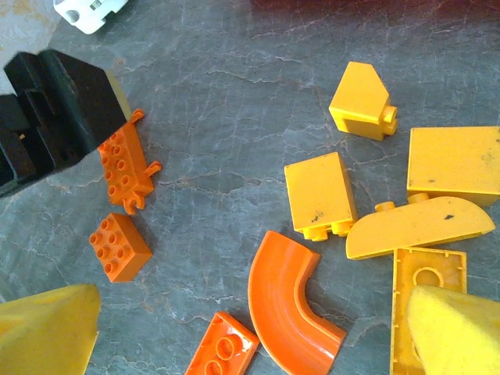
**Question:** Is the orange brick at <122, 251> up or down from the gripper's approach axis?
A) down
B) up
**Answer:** A

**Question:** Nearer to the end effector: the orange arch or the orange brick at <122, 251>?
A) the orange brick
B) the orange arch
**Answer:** B

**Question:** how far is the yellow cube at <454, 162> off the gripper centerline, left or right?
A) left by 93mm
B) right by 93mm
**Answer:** B

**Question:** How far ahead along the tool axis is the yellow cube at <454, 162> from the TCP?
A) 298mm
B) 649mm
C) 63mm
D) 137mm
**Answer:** C

